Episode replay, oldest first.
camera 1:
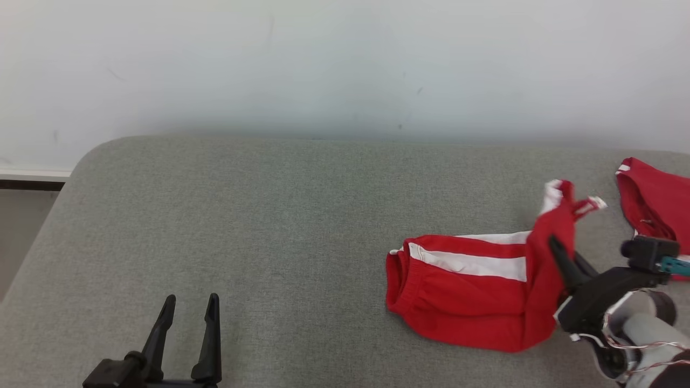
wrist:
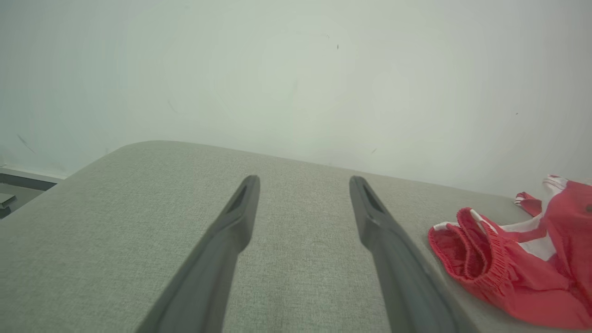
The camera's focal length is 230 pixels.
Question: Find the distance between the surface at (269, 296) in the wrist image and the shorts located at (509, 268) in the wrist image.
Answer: 248 mm.

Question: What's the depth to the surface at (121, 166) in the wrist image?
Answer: 347 mm.

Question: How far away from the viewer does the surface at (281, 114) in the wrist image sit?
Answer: 609 mm.

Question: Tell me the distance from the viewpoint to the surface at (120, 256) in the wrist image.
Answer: 209 mm.

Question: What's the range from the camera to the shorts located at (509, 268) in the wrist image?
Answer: 221 mm.

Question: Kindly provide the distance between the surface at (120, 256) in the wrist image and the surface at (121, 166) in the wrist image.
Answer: 198 mm.

